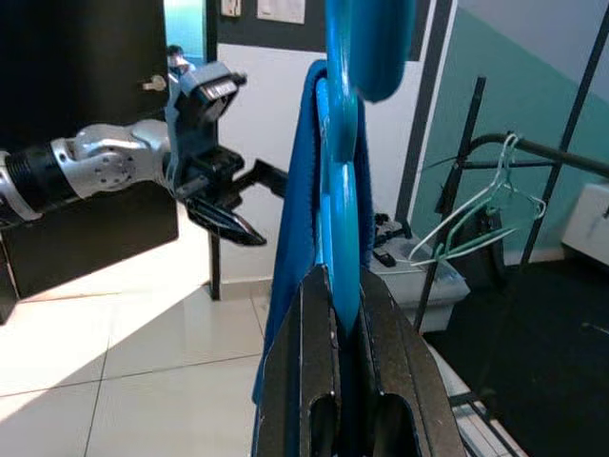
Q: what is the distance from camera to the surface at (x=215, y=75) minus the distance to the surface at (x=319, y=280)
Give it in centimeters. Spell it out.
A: twenty-four centimetres
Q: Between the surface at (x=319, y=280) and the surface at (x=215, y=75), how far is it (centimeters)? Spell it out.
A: twenty-eight centimetres
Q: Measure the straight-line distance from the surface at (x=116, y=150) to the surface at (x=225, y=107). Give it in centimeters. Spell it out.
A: twelve centimetres
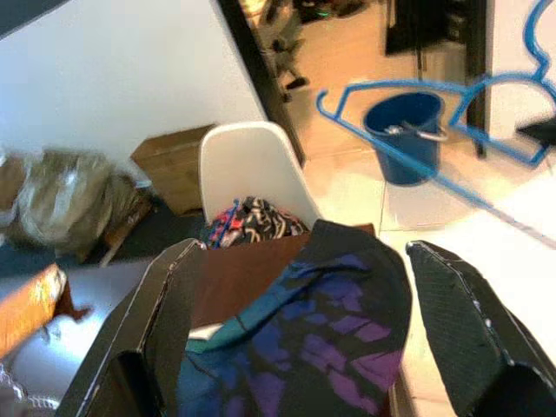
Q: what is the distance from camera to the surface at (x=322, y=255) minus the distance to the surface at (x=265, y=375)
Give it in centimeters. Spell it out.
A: eleven centimetres
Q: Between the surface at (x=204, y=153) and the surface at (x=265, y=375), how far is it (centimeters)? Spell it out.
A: fifty-four centimetres
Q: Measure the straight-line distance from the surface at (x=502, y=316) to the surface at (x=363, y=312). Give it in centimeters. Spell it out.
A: thirty centimetres
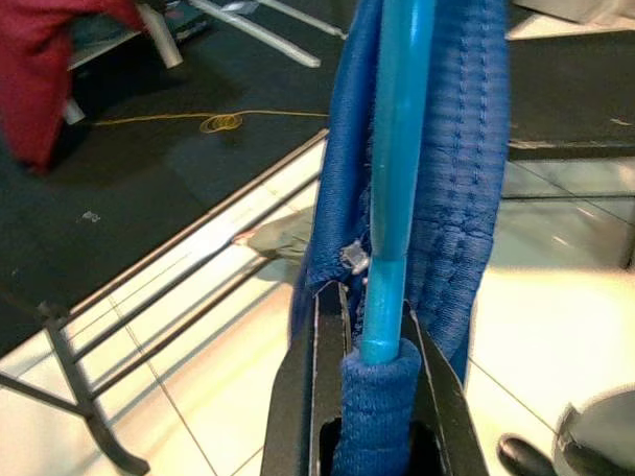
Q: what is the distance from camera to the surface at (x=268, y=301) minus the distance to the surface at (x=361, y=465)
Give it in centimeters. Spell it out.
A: ninety-seven centimetres
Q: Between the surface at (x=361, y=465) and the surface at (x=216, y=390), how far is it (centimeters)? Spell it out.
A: ninety-four centimetres
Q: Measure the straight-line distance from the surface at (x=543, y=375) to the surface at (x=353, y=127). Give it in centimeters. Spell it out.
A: ninety-three centimetres
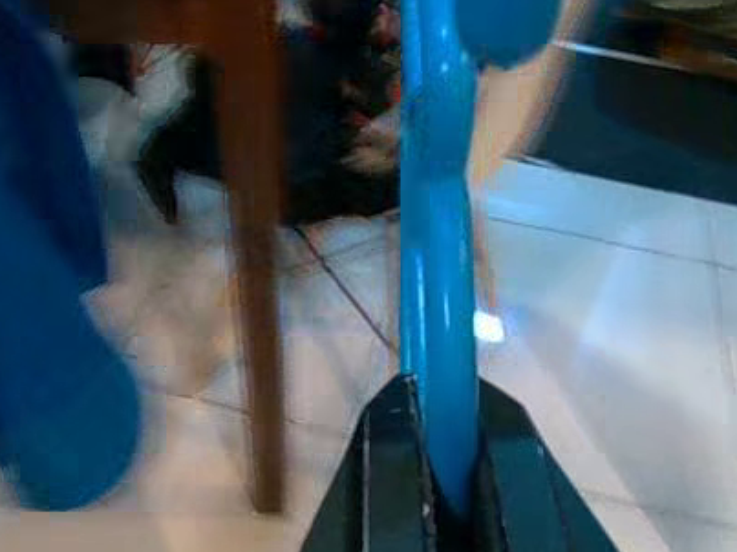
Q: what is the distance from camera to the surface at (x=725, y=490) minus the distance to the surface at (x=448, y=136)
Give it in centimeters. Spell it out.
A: ninety centimetres
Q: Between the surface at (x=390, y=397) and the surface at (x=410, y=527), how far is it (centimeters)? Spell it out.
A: two centimetres
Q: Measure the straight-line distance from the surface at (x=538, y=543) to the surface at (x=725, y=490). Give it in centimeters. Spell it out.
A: one hundred seven centimetres
